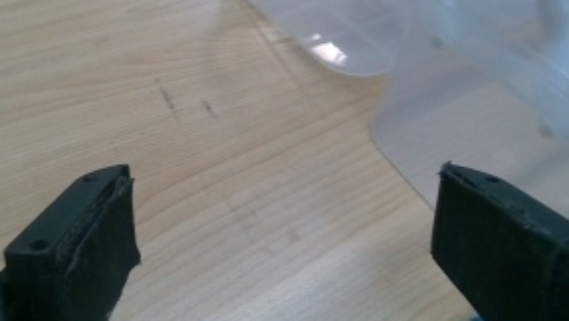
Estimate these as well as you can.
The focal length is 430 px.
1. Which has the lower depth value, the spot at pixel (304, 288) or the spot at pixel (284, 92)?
the spot at pixel (304, 288)
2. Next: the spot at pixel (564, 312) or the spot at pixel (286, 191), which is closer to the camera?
the spot at pixel (564, 312)
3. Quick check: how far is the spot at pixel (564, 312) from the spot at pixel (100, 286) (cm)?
roughly 7.8 centimeters
